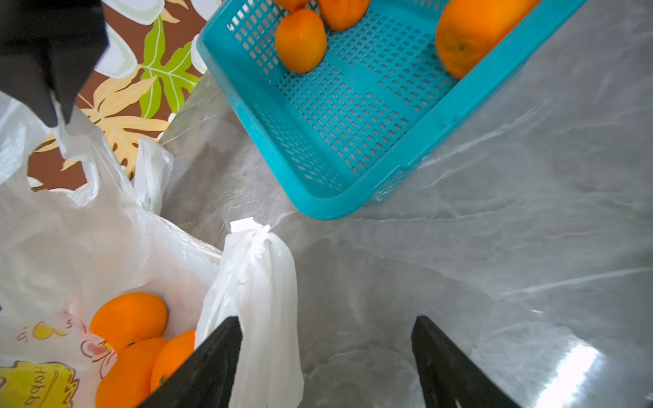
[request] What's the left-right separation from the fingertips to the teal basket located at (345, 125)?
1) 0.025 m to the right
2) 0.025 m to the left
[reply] 1
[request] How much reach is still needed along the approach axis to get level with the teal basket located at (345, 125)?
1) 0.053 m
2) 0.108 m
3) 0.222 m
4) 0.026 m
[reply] 3
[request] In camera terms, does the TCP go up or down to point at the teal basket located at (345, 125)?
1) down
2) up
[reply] 2
